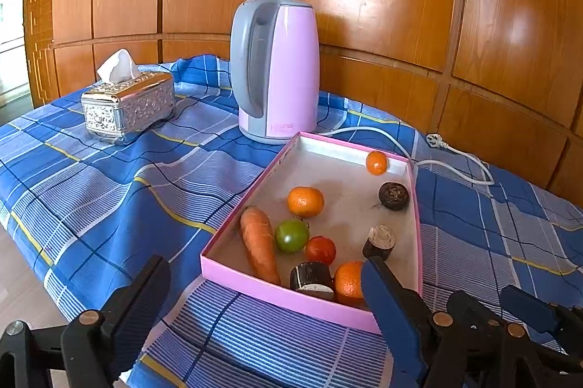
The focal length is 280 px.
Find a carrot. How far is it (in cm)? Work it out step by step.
Pixel: (257, 244)
Edges: (246, 249), (274, 243)
Size in pixels = sqrt((274 - 246)**2 + (249 - 243)**2) = 29 px
Actual size ~ 2.6 cm
Distance = focal length * actual size / size in pixels = 280 * 2.6 / 29 = 25.1 cm
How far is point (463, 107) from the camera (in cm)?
50.1
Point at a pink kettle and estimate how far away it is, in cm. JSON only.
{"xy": [276, 70], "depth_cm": 41.2}
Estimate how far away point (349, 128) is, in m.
0.537
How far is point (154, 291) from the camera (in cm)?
9.0
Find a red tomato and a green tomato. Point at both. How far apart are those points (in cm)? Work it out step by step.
Red tomato: at (320, 248), depth ~ 25.3 cm
Green tomato: at (291, 236), depth ~ 26.0 cm
Offset in the image plane ~ 2.8 cm
Depth offset = 26.0 - 25.3 = 0.7 cm
Straight-line distance = sqrt(offset in the image plane**2 + depth offset**2) = sqrt(2.8**2 + 0.7**2) = 2.9 cm
